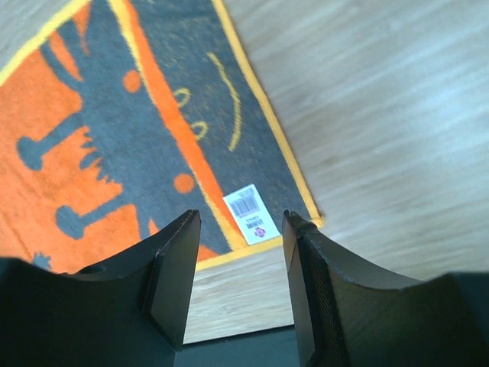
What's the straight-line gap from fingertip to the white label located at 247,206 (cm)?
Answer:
9.9 centimetres
